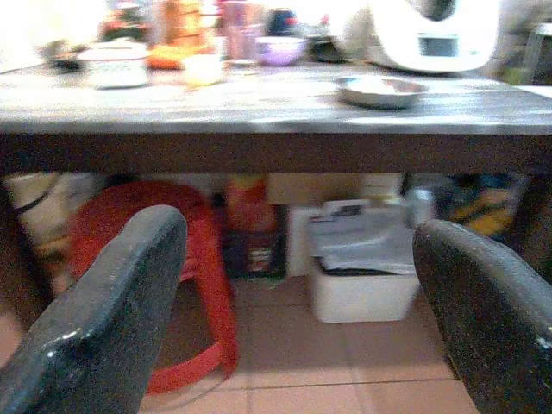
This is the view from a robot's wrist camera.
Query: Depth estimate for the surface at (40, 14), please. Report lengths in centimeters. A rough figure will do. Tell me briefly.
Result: Looks like 95 centimeters.
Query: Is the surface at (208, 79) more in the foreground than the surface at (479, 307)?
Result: No.
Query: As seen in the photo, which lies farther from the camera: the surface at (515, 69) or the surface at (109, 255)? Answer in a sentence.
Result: That's the surface at (515, 69).
